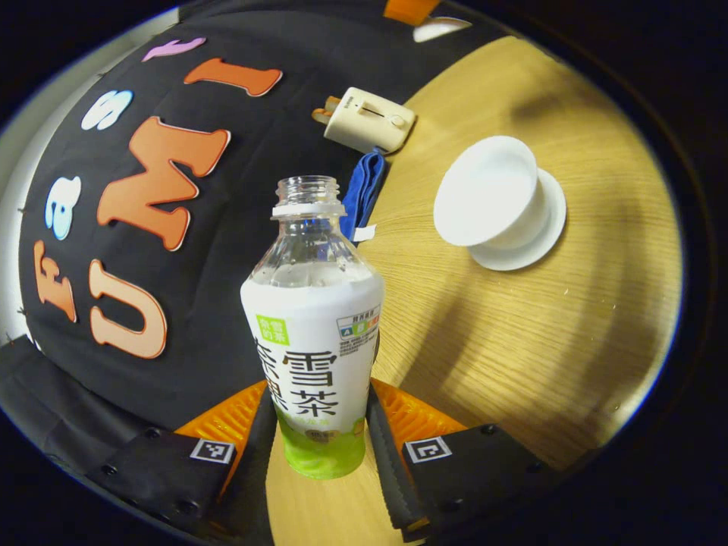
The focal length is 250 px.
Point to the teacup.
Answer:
[485,193]

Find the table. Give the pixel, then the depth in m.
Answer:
[515,340], 0.109 m

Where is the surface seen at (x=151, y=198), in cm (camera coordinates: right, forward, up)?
(-48.1, 37.6, 20.9)

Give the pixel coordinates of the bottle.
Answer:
(311,334)

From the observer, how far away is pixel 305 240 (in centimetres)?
8.5

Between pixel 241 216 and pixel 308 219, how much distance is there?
481 mm

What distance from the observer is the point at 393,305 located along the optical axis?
0.804ft

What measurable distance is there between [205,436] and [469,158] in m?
0.21

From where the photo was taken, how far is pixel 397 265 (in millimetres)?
272

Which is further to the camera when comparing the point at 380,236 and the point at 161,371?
the point at 161,371

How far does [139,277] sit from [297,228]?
609mm

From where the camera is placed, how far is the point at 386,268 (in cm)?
29.6

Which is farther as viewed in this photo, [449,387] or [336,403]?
[449,387]

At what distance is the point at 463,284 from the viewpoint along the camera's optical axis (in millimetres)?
168

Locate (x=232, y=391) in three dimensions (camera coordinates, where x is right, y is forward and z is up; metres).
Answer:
(-0.363, 0.546, -0.396)

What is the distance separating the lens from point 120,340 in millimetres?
400

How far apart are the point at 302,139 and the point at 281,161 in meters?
0.09

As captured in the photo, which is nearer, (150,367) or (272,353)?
(272,353)

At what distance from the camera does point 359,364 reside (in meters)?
0.09

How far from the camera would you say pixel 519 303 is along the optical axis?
0.385ft
